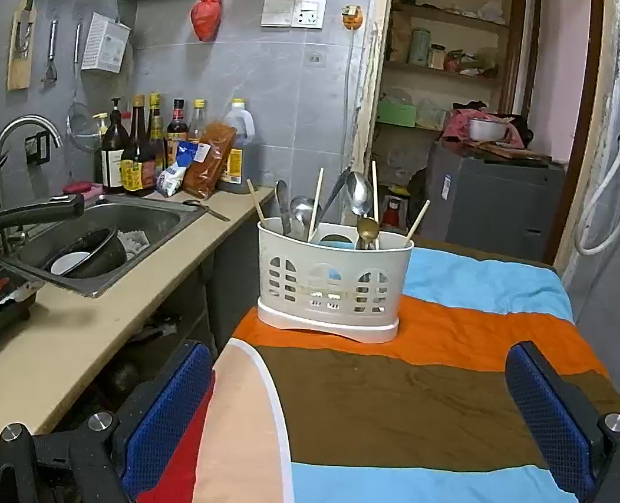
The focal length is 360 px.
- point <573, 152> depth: 90.8 cm.
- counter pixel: <76, 340>
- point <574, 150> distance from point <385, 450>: 111.3 cm.
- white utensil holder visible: Yes.
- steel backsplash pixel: No steel backsplash visible.
